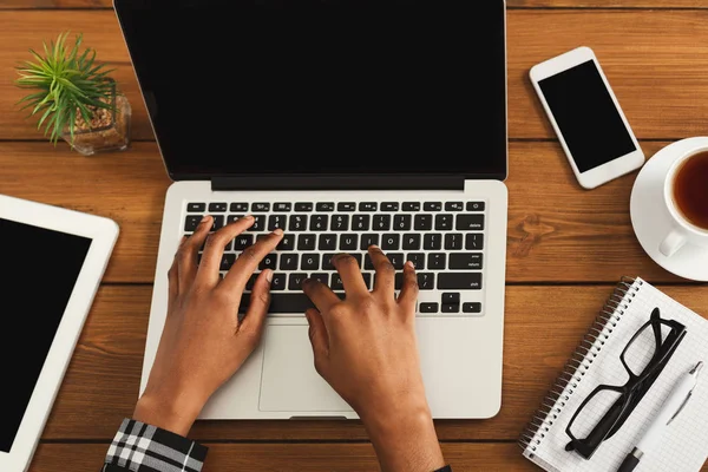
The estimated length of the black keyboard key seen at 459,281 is 38 mm.
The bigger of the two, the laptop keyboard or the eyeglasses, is the laptop keyboard.
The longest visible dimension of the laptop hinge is 232 mm.
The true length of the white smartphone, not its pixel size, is 125 mm.
